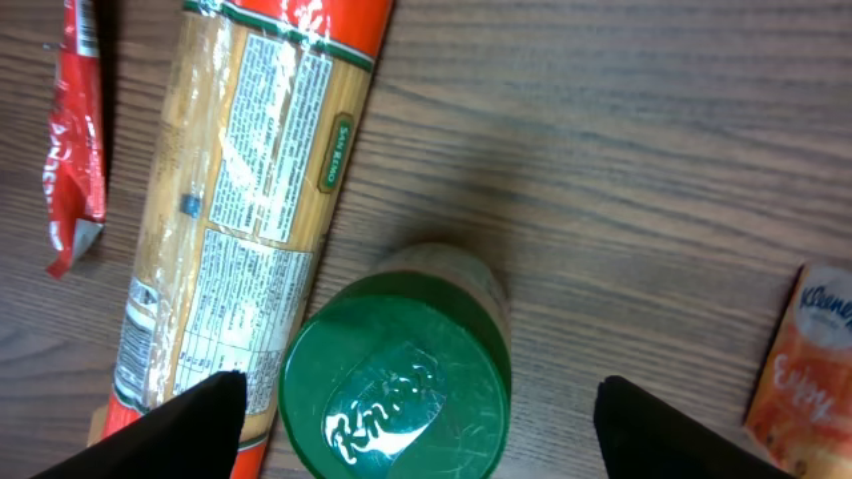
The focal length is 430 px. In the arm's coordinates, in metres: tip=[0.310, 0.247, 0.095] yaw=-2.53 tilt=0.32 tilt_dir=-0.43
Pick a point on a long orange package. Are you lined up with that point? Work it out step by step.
Long orange package: at (800, 414)
Going straight down, the gripper lands at: (433, 361)
Error right in the picture ≈ 0.122 m
Error up in the picture ≈ -0.033 m
Picture right, in the arm's axes = (cos(yaw), sin(yaw)) = (cos(-2.53), sin(-2.53)) = (-0.819, -0.574)
Picture up, in the arm's axes = (-sin(yaw), cos(yaw)) = (0.574, -0.819)
Move = error right * picture right + error up * picture up = 0.122 * (-0.819, -0.574) + (-0.033) * (0.574, -0.819) = (-0.119, -0.043) m
Target = tip + move = (0.310, 0.247) + (-0.119, -0.043) = (0.191, 0.204) m
Distance to move = sqrt((-0.119)^2 + (-0.043)^2) = 0.127 m
Lined up (within 0.02 m)? 0.127 >= 0.02, so no
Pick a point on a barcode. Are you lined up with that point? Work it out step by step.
Barcode: at (137, 327)
Going straight down, the gripper lands at: (433, 361)
Error right in the picture ≈ -0.143 m
Error up in the picture ≈ -0.023 m, after correcting for the viewing angle (in raw pixels, the point is above the landing spot)
Picture right, in the arm's axes = (cos(yaw), sin(yaw)) = (cos(-2.53), sin(-2.53)) = (-0.819, -0.574)
Picture up, in the arm's axes = (-sin(yaw), cos(yaw)) = (0.574, -0.819)
Move = error right * picture right + error up * picture up = -0.143 * (-0.819, -0.574) + (-0.023) * (0.574, -0.819) = (0.104, 0.101) m
Target = tip + move = (0.310, 0.247) + (0.104, 0.101) = (0.414, 0.348) m
Distance to move = sqrt(0.104^2 + 0.101^2) = 0.145 m
Lined up (within 0.02 m)? 0.145 >= 0.02, so no
